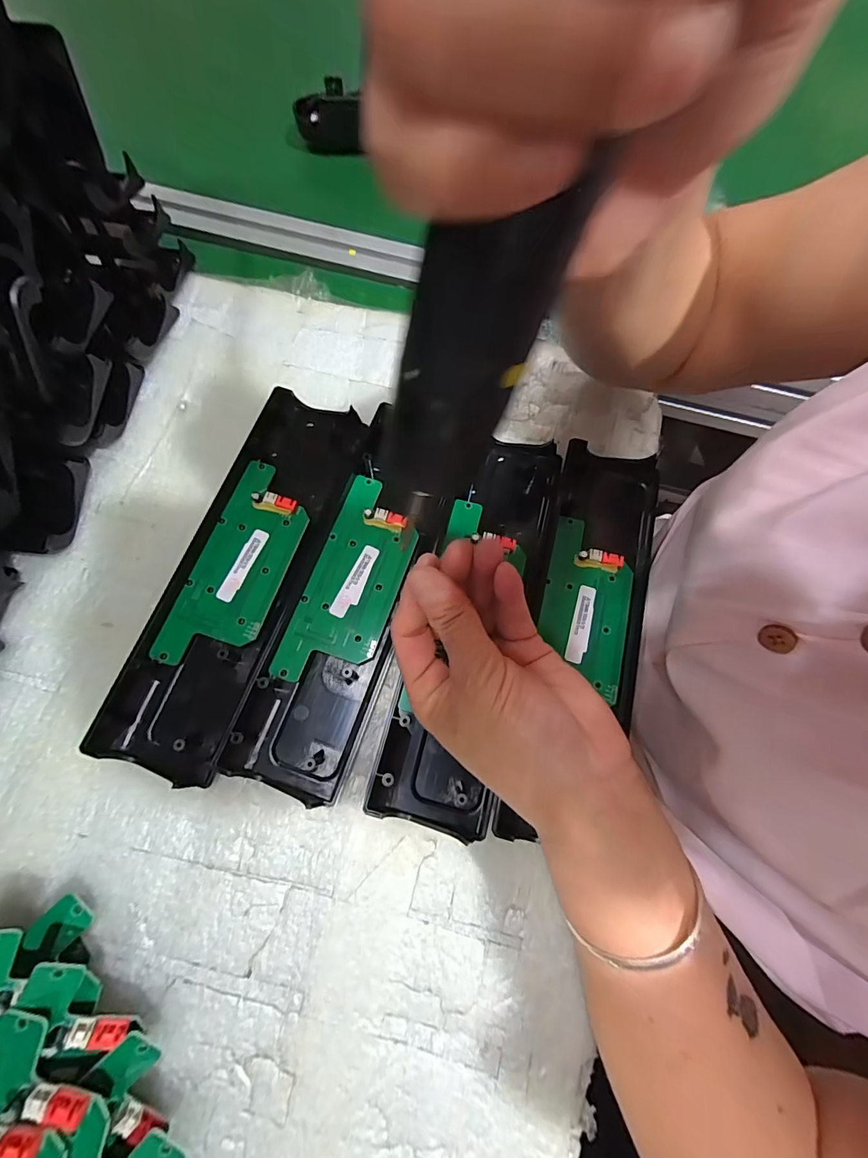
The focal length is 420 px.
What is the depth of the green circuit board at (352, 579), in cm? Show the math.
Edges: (377, 478), (286, 682)
True span ≈ 14.2 cm
Span in the image = √((377 − 286)² + (682 − 478)²) = 223 px
Distance = focal length × true span ÷ span in the image = 420 × 14.2 ÷ 223 = 26.7 cm
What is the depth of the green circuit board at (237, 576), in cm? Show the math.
Edges: (275, 467), (170, 666)
True span ≈ 14.2 cm
Span in the image = √((275 − 170)² + (666 − 467)²) = 225 px
Distance = focal length × true span ÷ span in the image = 420 × 14.2 ÷ 225 = 26.5 cm
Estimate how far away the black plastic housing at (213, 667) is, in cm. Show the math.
Edges: (313, 407), (145, 769)
True span ≈ 25.0 cm
Span in the image = √((313 − 145)² + (769 − 407)²) = 399 px
Distance = focal length × true span ÷ span in the image = 420 × 25.0 ÷ 399 = 26.3 cm
